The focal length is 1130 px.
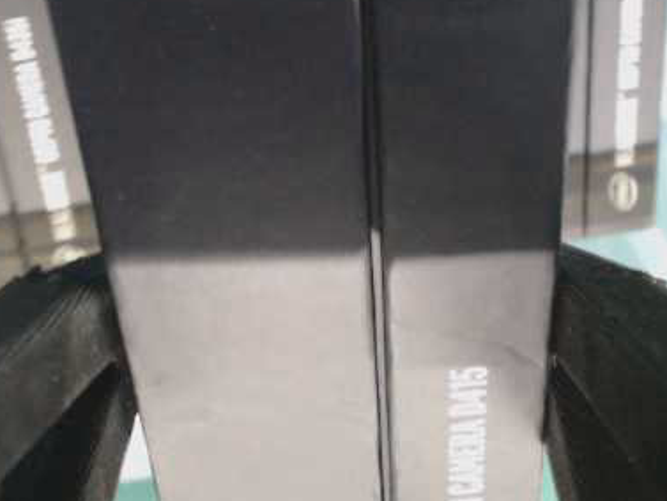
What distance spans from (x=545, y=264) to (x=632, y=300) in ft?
0.036

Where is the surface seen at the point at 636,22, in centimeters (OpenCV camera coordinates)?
(7.7, -5.8, 28.6)

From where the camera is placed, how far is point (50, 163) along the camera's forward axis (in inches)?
11.18

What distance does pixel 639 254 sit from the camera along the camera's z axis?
0.329m

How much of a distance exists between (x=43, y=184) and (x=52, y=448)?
0.160m

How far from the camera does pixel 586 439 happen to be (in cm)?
14.2

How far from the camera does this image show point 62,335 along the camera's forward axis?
0.435 feet

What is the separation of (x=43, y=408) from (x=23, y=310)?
0.48 inches

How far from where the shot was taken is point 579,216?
314 millimetres

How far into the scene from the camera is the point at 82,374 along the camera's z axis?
144 millimetres

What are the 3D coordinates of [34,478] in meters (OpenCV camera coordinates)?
(-0.036, 0.027, 0.135)

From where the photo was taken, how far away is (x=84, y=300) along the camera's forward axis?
13.8 centimetres

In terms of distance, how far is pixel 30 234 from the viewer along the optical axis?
29.4 cm

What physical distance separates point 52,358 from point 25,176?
0.165 m

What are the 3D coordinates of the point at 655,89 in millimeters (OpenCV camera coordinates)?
(85, -42, 297)

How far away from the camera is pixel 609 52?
0.948 feet
